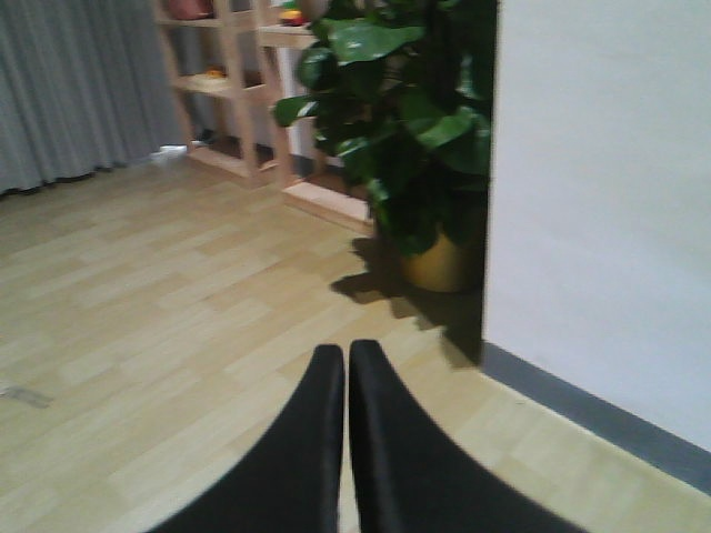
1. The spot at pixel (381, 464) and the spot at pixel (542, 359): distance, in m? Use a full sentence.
The real-world distance between the spot at pixel (381, 464) and the spot at pixel (542, 359) is approximately 1.35 m.
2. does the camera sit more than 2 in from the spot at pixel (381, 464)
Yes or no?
Yes
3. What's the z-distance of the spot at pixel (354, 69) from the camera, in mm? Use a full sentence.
Looking through the camera, the spot at pixel (354, 69) is about 1425 mm away.
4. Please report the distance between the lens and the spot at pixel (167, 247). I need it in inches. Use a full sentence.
The distance between the lens and the spot at pixel (167, 247) is 91 in.
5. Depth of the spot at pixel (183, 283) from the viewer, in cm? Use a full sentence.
The camera sees the spot at pixel (183, 283) at a depth of 204 cm.
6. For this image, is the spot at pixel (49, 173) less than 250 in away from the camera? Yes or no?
Yes
